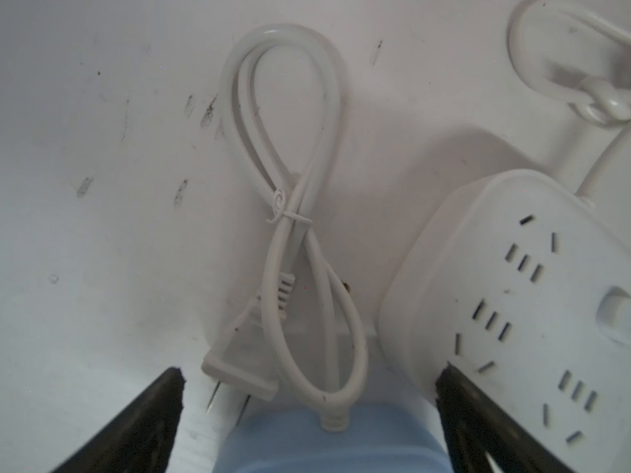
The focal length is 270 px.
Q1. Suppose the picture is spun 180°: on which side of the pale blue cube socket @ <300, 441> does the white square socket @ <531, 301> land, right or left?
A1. left

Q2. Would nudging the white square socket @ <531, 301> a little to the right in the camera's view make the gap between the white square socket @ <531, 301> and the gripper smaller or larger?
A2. larger

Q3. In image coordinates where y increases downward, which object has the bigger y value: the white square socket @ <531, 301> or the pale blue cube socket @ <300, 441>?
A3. the pale blue cube socket

